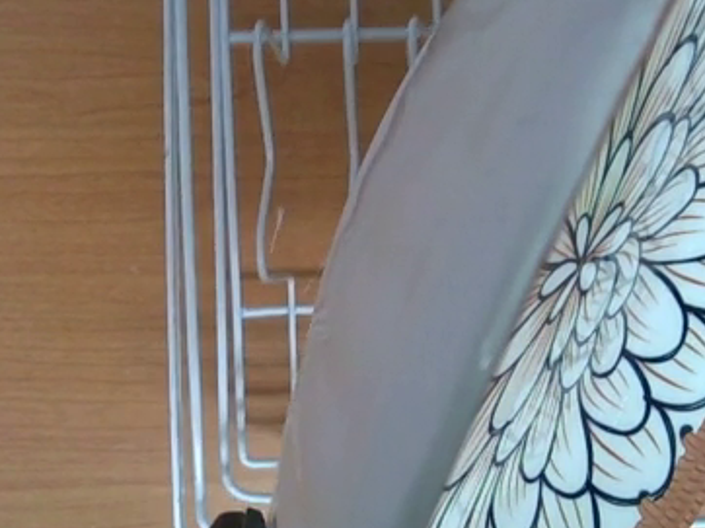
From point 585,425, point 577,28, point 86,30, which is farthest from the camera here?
point 86,30

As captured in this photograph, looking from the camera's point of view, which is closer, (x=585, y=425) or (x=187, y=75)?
(x=585, y=425)

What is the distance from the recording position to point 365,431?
0.243ft

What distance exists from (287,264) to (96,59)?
11.6cm

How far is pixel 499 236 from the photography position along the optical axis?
68mm

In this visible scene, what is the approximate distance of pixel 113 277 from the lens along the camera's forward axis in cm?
31.3

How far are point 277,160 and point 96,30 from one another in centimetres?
9.2

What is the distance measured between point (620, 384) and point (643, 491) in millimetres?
27

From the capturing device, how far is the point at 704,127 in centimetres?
20.0

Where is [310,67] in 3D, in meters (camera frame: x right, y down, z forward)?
(-0.018, -0.082, 0.318)

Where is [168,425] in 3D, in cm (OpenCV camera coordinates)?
(-7.9, 6.9, 31.9)

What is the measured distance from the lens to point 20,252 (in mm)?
307

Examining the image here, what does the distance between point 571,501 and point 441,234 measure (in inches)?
5.64

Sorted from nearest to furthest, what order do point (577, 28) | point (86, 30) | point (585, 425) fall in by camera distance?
point (577, 28) → point (585, 425) → point (86, 30)

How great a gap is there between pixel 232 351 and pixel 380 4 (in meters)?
0.157

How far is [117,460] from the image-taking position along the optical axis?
0.317 metres

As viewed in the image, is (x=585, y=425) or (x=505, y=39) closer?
(x=505, y=39)

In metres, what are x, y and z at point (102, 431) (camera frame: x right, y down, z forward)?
(-0.107, 0.072, 0.316)

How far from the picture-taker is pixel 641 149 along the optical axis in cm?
19.9

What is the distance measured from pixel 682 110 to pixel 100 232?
0.721 ft

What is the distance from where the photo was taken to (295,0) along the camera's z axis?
1.037 ft

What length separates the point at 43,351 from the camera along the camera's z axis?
12.24 inches

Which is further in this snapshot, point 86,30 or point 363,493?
point 86,30
